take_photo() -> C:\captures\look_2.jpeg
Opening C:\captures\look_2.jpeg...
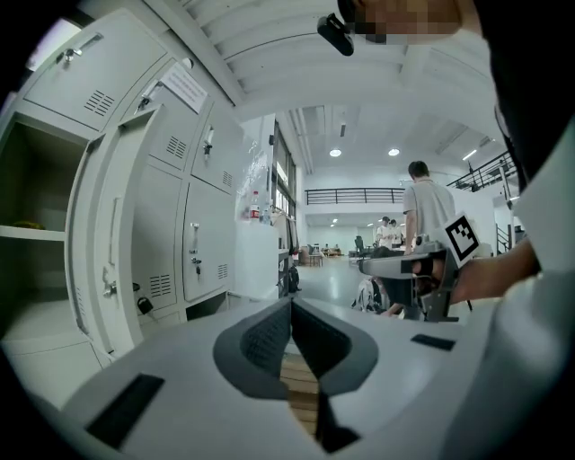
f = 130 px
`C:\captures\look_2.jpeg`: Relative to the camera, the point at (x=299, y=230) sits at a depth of 5.20 meters.
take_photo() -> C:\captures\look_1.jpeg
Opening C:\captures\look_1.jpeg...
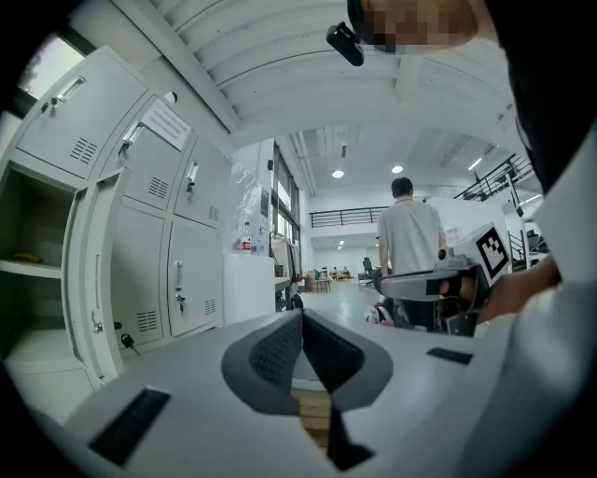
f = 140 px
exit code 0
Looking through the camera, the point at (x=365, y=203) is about 5.77 meters away.
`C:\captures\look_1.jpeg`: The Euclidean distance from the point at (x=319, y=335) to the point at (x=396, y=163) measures 6.67 meters.
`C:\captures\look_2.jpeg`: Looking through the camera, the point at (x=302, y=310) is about 0.09 meters away.
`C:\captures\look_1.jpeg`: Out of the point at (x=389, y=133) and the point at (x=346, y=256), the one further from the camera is the point at (x=346, y=256).
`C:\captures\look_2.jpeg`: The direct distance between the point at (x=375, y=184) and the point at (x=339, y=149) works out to 2.24 meters.
